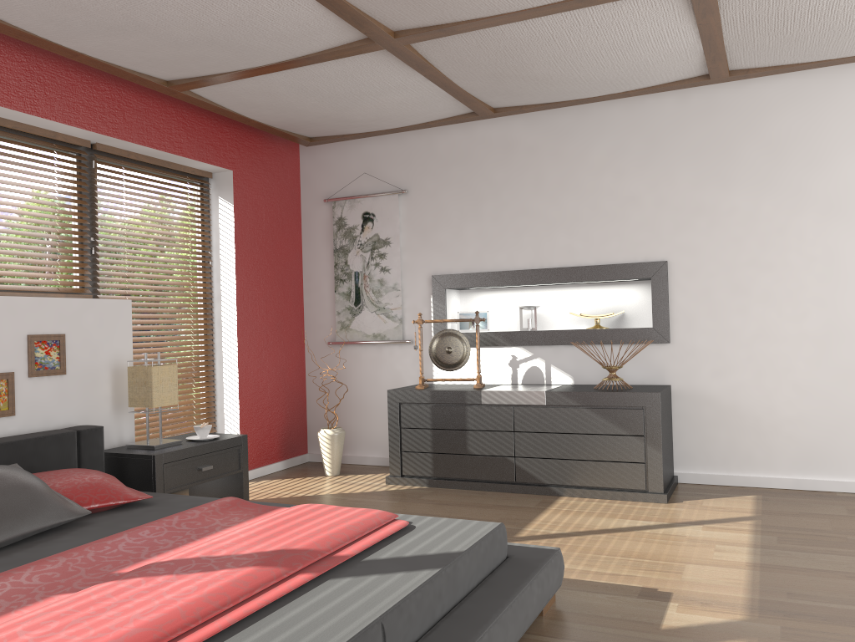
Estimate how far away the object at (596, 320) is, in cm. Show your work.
Opposite edges: (570, 314), (624, 312)
Actual size ≈ 35.9 cm
Apparent size = √((624 − 570)² + (314 − 312)²) = 54 px
Focal length ≈ 740 px
Distance from the camera = focal length × actual size / apparent size = 740 × 35.9 / 54 = 492.0 cm
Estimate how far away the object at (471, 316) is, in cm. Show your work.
Opposite edges: (459, 323), (488, 323)
Actual size ≈ 20.3 cm
Apparent size = 488 − 459 = 29 px
Distance from the camera = focal length × actual size / apparent size = 740 × 20.3 / 29 = 518.0 cm
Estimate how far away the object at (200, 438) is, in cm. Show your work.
Opposite edges: (185, 438), (219, 436)
Actual size ≈ 18.7 cm
Apparent size = √((219 − 185)² + (438 − 436)²) = 34 px
Distance from the camera = focal length × actual size / apparent size = 740 × 18.7 / 34 = 407.0 cm
